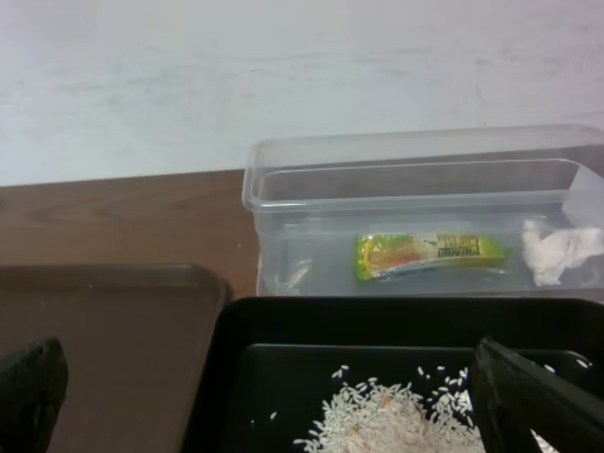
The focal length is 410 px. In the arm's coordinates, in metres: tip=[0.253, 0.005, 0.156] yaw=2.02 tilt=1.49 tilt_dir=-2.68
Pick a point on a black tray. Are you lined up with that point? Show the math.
Black tray: at (286, 339)
Spot straight below the gripper: below the image
Error right in the image ≈ -0.001 m
Error up in the image ≈ 0.165 m
Image right, in the arm's axes = (cos(yaw), sin(yaw)) = (cos(2.02), sin(2.02)) = (-0.434, 0.901)
Image up, in the arm's axes = (-sin(yaw), cos(yaw)) = (-0.901, -0.434)
Move = error right * image right + error up * image up = -0.001 * (-0.434, 0.901) + 0.165 * (-0.901, -0.434) = (-0.148, -0.073) m
New position = tip + move = (0.253, 0.005) + (-0.148, -0.073) = (0.105, -0.068) m
Length of the move = sqrt((-0.148)^2 + (-0.073)^2) = 0.165 m
Lined up (within 0.02 m)? 0.165 >= 0.02, so no
